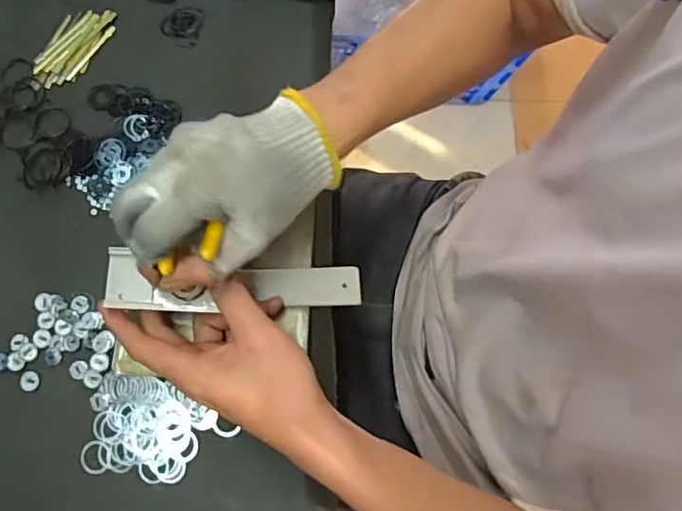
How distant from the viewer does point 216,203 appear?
0.311m

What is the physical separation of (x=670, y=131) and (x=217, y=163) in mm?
225

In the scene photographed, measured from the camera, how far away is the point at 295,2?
509 mm

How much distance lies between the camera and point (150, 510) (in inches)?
15.90

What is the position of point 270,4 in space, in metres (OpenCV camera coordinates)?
(-0.070, -0.240, 0.510)

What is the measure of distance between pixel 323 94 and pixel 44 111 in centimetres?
27.6

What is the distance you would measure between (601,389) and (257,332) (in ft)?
0.663

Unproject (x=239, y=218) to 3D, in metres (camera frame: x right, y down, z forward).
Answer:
(-0.063, -0.022, 0.325)

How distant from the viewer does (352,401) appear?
56.6 centimetres

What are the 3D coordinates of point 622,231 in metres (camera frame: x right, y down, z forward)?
(0.140, -0.014, 0.315)

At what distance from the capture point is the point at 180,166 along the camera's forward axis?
304 millimetres

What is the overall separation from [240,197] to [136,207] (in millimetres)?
65

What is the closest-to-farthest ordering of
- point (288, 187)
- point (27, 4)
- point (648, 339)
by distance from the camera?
point (648, 339), point (288, 187), point (27, 4)

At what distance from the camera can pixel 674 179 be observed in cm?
28.4

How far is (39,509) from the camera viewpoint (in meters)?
0.395

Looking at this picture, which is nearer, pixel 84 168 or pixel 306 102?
pixel 306 102

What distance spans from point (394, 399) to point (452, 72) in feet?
1.044

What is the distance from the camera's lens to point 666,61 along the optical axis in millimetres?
298

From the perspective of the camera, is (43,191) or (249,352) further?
(43,191)

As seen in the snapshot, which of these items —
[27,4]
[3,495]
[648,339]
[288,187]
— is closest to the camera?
[648,339]

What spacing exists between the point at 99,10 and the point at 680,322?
1.673 ft

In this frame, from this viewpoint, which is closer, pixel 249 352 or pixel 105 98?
pixel 249 352

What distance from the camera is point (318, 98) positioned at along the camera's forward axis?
14.14 inches
